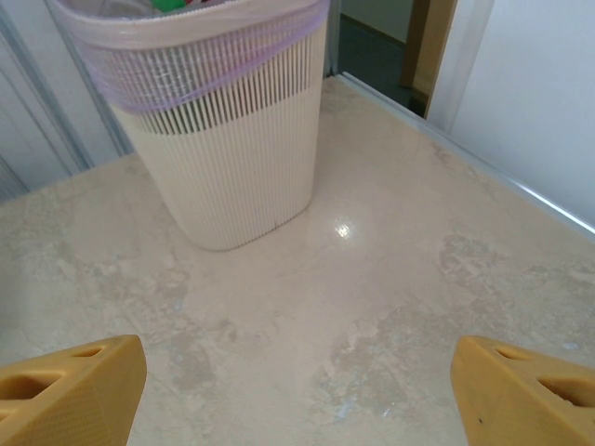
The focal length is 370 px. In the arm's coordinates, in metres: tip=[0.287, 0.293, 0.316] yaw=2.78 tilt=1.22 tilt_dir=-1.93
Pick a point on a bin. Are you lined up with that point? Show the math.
Bin: pixel (211, 88)
Going straight down, the gripper lands: below the picture
Error right in the picture ≈ -0.075 m
Error up in the picture ≈ 0.253 m
Picture right, in the arm's axes = (cos(yaw), sin(yaw)) = (cos(2.78), sin(2.78)) = (-0.935, 0.354)
Picture up, in the arm's axes = (-sin(yaw), cos(yaw)) = (-0.354, -0.935)
Move = error right · picture right + error up · picture up = -0.075 · (-0.935, 0.354) + 0.253 · (-0.354, -0.935) = (-0.019, -0.263) m
New position = tip + move = (0.287, 0.293) + (-0.019, -0.263) = (0.268, 0.030) m
Distance to move = √((-0.019)² + (-0.263)²) = 0.264 m
Lined up (within 0.02 m)? 0.264 ≥ 0.02, so no
